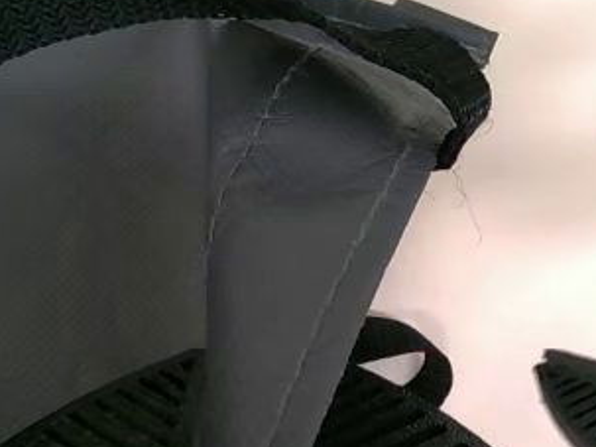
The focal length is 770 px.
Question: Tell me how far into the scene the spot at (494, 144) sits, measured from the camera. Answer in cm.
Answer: 40.7 centimetres

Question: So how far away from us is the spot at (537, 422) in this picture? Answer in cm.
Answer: 35.9 centimetres

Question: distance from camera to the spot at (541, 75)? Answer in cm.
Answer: 42.9 centimetres

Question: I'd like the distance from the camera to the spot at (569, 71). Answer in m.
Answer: 0.436 metres

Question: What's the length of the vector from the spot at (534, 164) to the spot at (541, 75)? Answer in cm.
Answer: 5.5 centimetres

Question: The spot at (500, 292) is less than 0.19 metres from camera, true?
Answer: nope

